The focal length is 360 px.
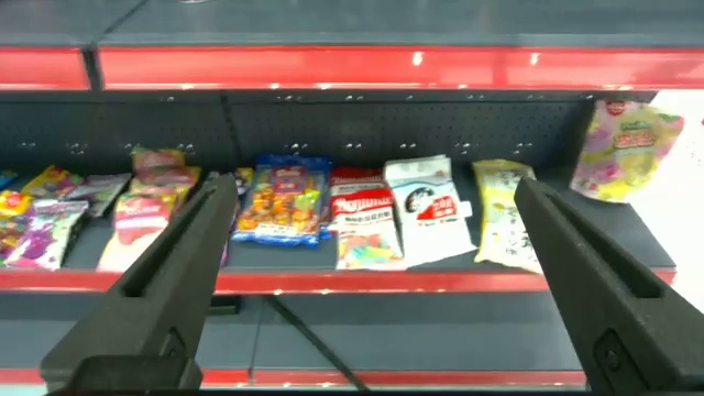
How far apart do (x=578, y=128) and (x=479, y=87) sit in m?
0.550

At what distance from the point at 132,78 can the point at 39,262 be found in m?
0.518

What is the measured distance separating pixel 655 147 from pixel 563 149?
6.32 inches

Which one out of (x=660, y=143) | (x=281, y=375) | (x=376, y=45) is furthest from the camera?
(x=281, y=375)

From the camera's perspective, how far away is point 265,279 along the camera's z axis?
64.7 centimetres

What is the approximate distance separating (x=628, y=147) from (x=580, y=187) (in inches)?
4.57

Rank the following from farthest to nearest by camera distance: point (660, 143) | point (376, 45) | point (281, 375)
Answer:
1. point (281, 375)
2. point (660, 143)
3. point (376, 45)

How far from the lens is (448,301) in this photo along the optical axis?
3.348 ft

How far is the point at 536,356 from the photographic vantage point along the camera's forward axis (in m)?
0.938

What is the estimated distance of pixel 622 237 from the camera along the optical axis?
71.6 cm

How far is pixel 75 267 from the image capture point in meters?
0.669

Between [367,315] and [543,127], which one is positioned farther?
[367,315]

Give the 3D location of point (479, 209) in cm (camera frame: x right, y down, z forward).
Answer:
(26.5, 0.9, 75.1)

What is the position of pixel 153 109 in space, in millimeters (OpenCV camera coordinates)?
(-415, -201, 751)

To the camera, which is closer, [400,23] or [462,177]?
[400,23]

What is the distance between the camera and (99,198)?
0.772m

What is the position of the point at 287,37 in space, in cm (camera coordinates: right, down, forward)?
(-6.4, -16.7, 35.9)

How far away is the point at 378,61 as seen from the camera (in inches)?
14.16

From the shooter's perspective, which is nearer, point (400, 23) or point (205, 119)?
point (400, 23)

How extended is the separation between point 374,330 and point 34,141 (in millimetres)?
928

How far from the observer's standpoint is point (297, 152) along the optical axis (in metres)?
0.821

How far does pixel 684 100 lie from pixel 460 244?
1.768 ft

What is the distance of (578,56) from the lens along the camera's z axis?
0.356 metres
